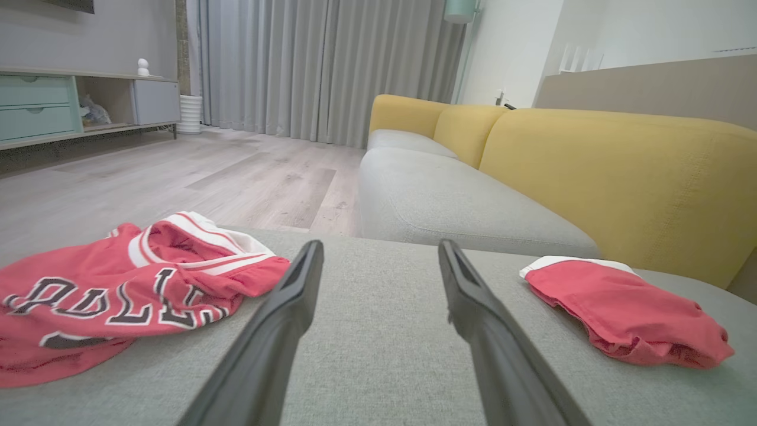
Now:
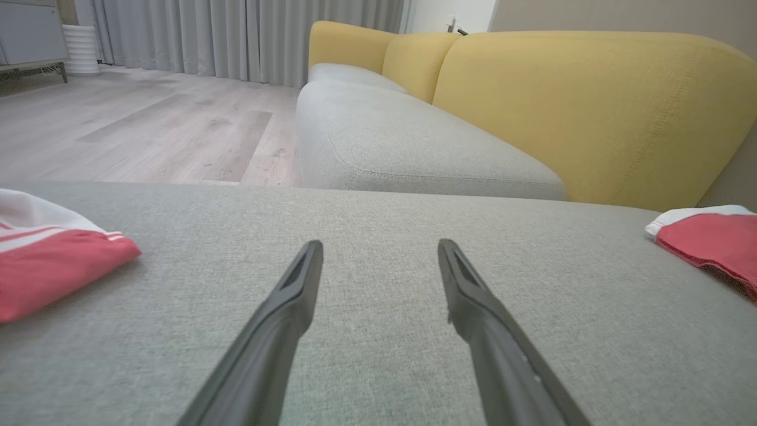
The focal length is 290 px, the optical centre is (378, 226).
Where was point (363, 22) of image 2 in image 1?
[419, 93]
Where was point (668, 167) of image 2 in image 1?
[697, 237]
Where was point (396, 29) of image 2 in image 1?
[448, 99]
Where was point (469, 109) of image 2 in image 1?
[513, 175]
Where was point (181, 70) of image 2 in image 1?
[263, 131]
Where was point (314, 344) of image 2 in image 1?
[398, 326]
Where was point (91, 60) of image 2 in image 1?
[196, 122]
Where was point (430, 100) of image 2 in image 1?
[477, 166]
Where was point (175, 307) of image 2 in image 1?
[325, 300]
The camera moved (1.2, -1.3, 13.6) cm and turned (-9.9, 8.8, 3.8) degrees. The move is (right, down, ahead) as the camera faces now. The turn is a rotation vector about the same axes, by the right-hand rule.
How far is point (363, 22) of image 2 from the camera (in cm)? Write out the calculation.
Same point in image 1: (419, 93)
Lens distortion: small
Without the rotation = (419, 93) rotated by (9.9, -8.8, -3.8) degrees = (365, 27)
Parallax in y = 27 - 22 = 5 px, too small to triangulate
Depth ≈ 304.8 cm
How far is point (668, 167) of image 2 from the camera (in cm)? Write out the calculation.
Same point in image 1: (697, 237)
Lens distortion: too large to triangulate
Depth ≈ 57.5 cm
